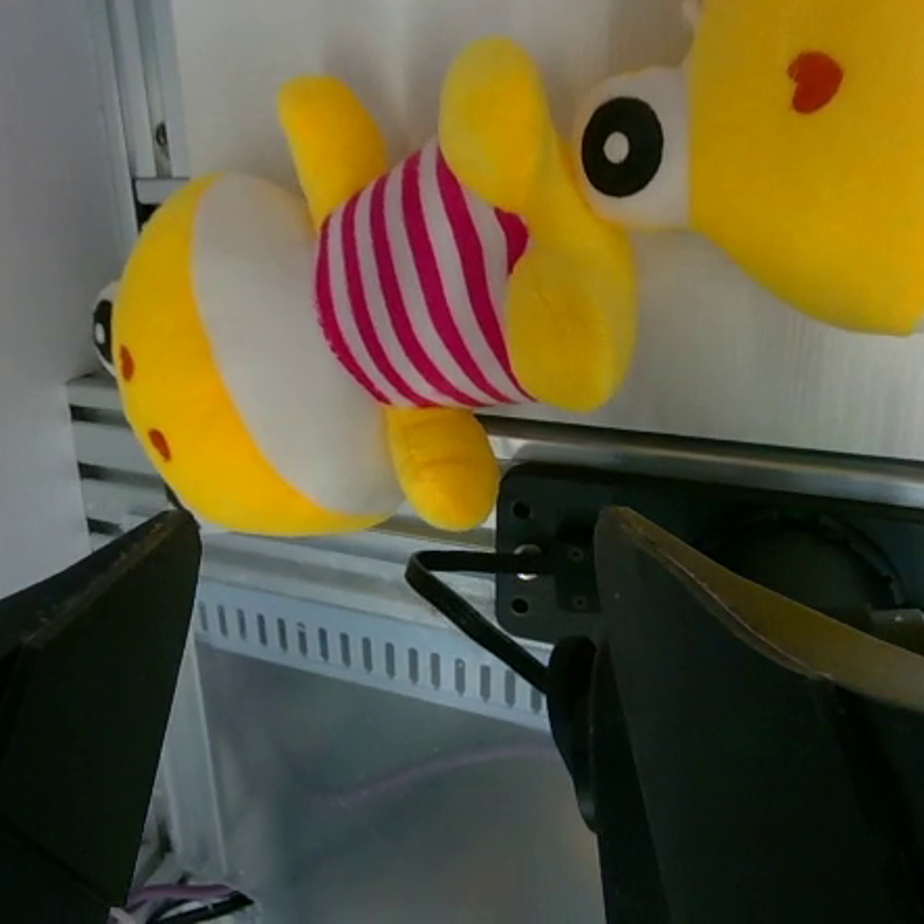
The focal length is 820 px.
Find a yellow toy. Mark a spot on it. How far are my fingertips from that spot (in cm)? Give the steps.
Where the fingertips would meet: at (393, 529), depth ≈ 14.9 cm
Yellow toy: at (305, 349), depth ≈ 24.4 cm
Ahead = object depth − fingertip depth = 24.4 − 14.9 = 9.5 cm
Right of the fingertips ≈ -2.6 cm
Down from the fingertips ≈ -4.2 cm
Straight-line distance = √(ahead² + right² + down²) = √(9.5² + (-2.6)² + (-4.2)²) = 10.7 cm
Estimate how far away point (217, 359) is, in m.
0.241
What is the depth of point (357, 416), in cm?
25.2
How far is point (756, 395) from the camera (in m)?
0.261
